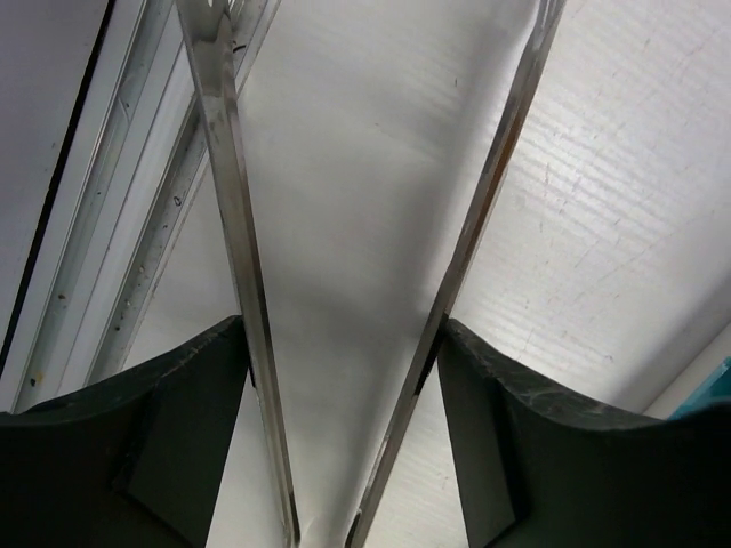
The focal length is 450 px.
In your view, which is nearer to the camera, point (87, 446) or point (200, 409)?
point (87, 446)

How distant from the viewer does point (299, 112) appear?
0.129 meters

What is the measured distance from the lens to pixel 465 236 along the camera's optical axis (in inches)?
5.47

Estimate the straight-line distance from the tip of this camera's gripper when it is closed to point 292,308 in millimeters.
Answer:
17

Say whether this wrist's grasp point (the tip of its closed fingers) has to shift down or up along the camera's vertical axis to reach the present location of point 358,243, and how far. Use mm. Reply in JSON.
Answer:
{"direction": "up", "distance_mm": 28}

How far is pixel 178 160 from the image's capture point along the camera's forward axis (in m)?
0.156

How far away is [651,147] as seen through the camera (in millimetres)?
127

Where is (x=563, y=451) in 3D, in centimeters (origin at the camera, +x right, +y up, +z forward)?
(2.6, -2.2, 5.6)

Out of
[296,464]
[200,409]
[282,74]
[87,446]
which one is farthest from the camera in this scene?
[296,464]

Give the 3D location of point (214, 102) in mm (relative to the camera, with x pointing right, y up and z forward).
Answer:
(-41, 50, 127)

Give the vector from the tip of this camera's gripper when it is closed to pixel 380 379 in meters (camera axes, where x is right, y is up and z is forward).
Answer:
(0.014, -0.019, 0.009)

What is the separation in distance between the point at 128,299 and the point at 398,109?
0.127m

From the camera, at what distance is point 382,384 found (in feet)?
0.521

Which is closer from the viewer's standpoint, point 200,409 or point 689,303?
point 200,409

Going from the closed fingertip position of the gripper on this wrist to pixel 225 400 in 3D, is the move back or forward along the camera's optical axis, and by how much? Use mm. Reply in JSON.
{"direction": "back", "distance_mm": 28}

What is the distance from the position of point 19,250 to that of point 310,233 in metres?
0.145

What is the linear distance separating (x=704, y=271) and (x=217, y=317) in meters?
0.157

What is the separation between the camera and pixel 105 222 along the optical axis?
0.192 metres

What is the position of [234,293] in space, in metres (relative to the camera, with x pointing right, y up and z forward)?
(-0.041, -0.005, 0.150)

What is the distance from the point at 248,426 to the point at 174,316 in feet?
0.164

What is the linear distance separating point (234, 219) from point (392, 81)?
0.205ft

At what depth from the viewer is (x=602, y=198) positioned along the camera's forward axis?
0.133 metres

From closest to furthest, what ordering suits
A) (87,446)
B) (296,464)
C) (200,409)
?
1. (87,446)
2. (200,409)
3. (296,464)

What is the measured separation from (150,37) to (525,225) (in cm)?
15.0

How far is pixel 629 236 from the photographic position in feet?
0.447

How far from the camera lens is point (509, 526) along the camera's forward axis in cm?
7.7
